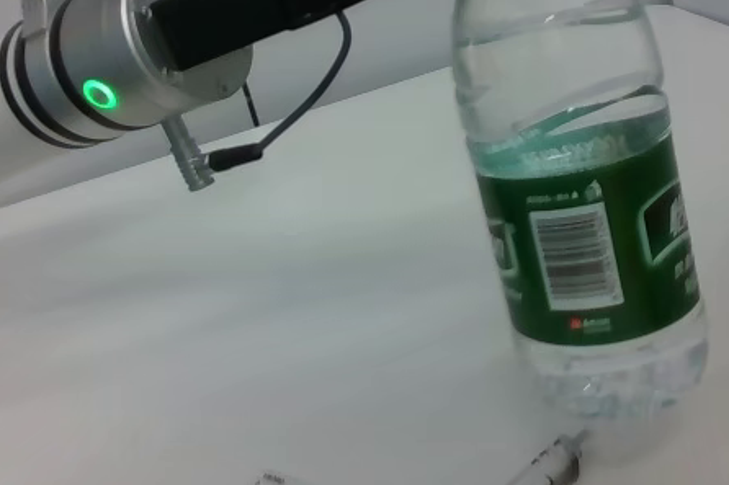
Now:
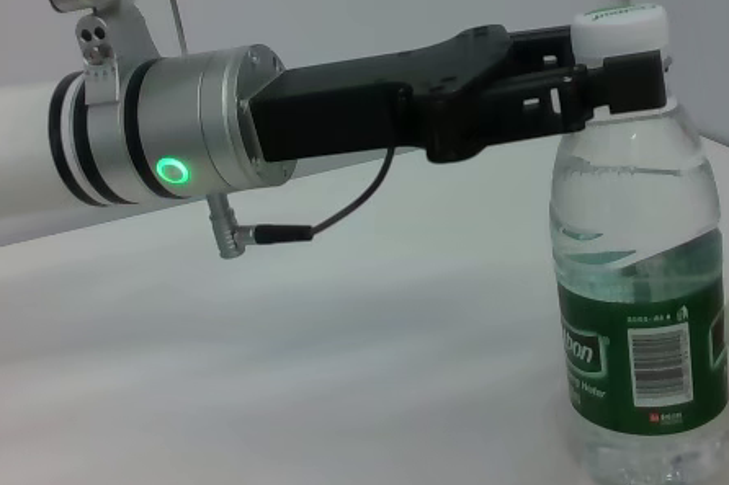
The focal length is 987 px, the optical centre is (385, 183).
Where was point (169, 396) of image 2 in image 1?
[224, 331]
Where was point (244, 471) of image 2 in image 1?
[302, 400]
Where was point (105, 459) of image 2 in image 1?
[169, 396]
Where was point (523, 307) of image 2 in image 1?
hidden
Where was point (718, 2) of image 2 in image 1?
out of view
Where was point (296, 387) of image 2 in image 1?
[345, 316]
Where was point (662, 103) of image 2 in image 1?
moved
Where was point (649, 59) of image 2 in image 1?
moved
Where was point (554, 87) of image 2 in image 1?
moved
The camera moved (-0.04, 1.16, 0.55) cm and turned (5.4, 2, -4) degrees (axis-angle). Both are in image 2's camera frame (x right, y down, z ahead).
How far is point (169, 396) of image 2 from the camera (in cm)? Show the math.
Same point in image 1: (224, 331)
Lens distortion: small
Corrected for the turn = (224, 331) rotated by (-5.4, -2, 4) degrees = (172, 416)
Disparity in y = 416 - 396 = 20 px
Pixels from centre = 416 - 183 = 233 px
Depth = (focal length * move down - pixels from centre * move ahead) / disparity = (987 * 1.16 - 233 * 0.55) / 20 = (1144.92 - 128.15) / 20 = 1016.77 / 20 = 50.8 cm
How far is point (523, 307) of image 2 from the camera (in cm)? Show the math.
Same point in image 1: hidden, so can't triangulate
Estimated depth ≈ 53.2 cm
